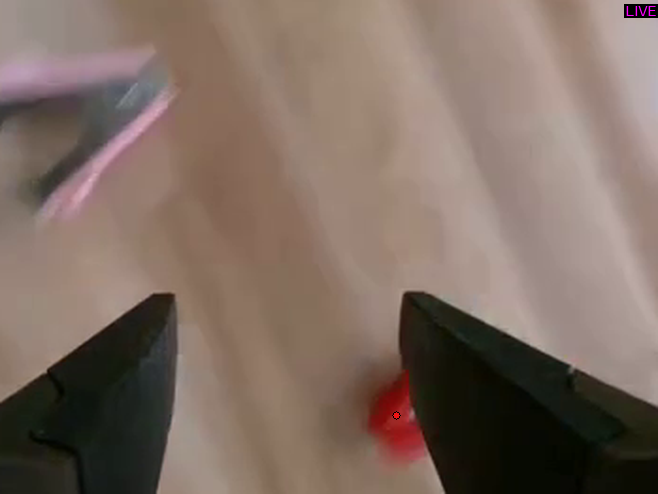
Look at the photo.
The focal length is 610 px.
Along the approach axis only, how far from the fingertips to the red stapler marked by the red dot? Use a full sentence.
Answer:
The axial distance from the jaws to the red stapler marked by the red dot is 3.0 inches.
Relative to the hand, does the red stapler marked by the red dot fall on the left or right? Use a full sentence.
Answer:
Compared with the jaws, the red stapler marked by the red dot is off to the right.
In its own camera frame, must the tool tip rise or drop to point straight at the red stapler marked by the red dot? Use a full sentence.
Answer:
In the gripper's camera frame, the direction toward the red stapler marked by the red dot is down.
